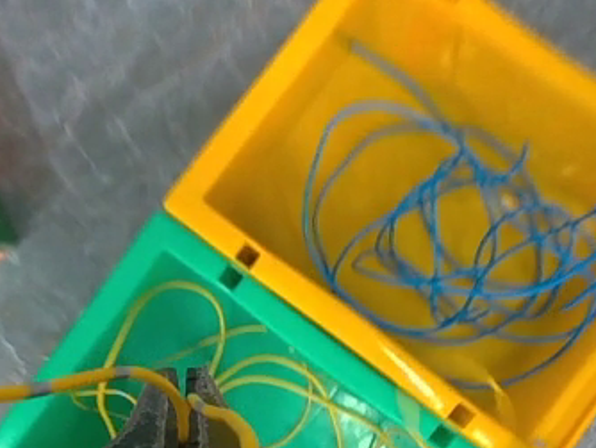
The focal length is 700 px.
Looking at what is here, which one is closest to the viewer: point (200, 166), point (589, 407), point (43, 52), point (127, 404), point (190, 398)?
point (190, 398)

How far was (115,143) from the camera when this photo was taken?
322 millimetres

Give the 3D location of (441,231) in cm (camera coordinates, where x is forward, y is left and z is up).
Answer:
(31.8, -6.1, -0.4)

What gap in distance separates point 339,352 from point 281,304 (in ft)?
0.084

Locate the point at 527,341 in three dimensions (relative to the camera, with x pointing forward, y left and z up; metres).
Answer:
(0.309, -0.096, -0.051)

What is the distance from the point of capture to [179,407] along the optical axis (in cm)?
11.8

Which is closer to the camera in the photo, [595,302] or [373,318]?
[595,302]

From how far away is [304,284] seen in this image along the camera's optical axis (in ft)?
0.780

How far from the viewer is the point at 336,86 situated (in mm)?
321

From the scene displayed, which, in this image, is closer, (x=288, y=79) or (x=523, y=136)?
(x=288, y=79)

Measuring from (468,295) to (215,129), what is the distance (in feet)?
0.437

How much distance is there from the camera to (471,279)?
1.032 feet

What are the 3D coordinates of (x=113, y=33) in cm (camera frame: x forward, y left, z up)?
(32.7, 8.6, 8.9)

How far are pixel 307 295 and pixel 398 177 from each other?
0.334 ft

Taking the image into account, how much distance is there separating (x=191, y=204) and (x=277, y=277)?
0.039 meters

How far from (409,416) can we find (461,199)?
11.6 cm

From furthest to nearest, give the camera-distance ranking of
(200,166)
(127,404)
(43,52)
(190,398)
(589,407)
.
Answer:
(43,52)
(127,404)
(589,407)
(200,166)
(190,398)

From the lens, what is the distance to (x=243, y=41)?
328 millimetres

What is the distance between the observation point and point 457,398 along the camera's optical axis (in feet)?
0.770

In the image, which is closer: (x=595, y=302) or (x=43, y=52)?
(x=595, y=302)

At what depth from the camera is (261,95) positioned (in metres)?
0.246

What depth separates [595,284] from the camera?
0.290 meters

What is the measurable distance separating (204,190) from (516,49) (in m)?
0.112
